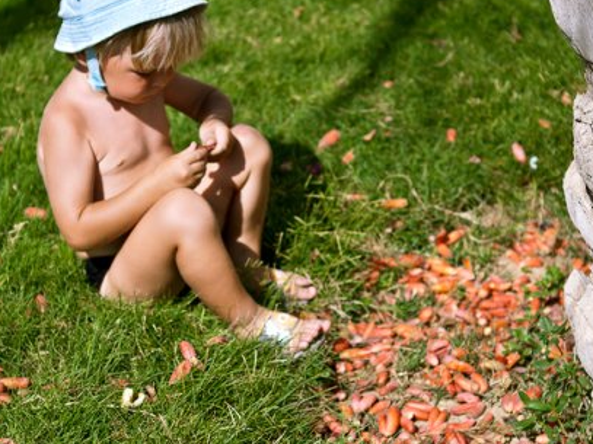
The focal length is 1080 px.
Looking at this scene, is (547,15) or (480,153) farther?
(547,15)

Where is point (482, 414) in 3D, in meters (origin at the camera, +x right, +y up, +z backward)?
(0.52, -0.53, -2.99)

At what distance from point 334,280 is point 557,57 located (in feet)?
4.87

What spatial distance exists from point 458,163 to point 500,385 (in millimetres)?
1057

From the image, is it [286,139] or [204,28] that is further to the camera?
[286,139]

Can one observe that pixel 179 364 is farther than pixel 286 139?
No

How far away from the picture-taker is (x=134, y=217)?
307 centimetres

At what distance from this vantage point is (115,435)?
2780 millimetres

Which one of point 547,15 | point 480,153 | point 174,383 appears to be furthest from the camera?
point 547,15

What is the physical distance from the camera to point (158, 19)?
9.56 feet

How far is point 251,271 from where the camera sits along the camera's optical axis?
11.1 ft

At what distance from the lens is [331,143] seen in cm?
407

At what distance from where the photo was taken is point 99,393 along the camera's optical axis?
114 inches

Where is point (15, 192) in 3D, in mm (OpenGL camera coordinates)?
(-992, 103, -3829)

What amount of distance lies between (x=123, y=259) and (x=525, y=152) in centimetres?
156

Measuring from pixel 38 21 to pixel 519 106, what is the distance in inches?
96.8

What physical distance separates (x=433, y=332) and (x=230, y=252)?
2.24 feet

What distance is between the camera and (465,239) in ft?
12.0

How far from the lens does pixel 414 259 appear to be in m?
3.59

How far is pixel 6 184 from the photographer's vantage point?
3830mm

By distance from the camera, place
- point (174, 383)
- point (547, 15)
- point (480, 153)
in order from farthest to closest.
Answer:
point (547, 15)
point (480, 153)
point (174, 383)

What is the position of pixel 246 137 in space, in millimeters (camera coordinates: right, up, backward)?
(-155, 265, -3381)

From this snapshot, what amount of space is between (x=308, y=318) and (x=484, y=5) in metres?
2.11
